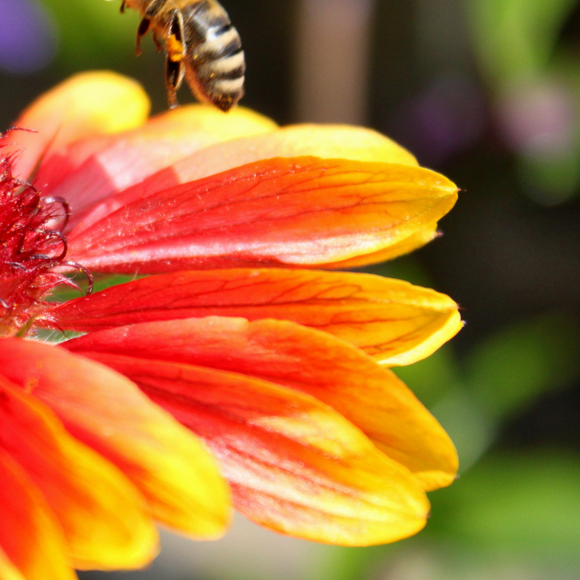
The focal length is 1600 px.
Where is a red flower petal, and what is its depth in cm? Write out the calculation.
Location: (281, 297)
Endpoints: (41, 318), (458, 314)
Size in pixels = √((458 − 41)² + (318 − 314)²) = 417 px
Physical size ≈ 2.2 cm
Distance from the camera = focal length × physical size ÷ size in pixels = 1600 × 2.2 ÷ 417 = 8.4 cm
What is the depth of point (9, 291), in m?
0.09
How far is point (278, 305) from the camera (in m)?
0.09
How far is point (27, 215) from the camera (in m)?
0.10
